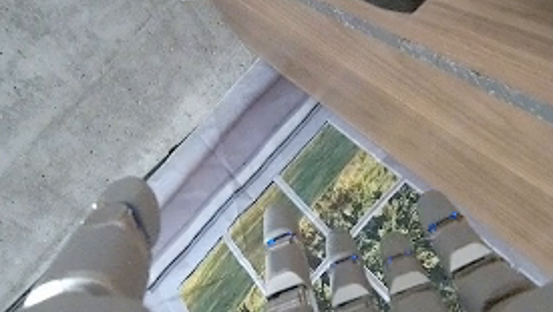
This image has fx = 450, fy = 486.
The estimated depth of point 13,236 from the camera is 946 mm.
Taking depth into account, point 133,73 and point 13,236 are 402 mm apart.
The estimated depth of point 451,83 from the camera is 384 mm.
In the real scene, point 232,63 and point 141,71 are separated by 188 mm, point to point.
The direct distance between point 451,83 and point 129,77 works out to 707 mm.
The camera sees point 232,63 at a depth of 1013 mm.
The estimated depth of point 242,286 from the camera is 703 mm.
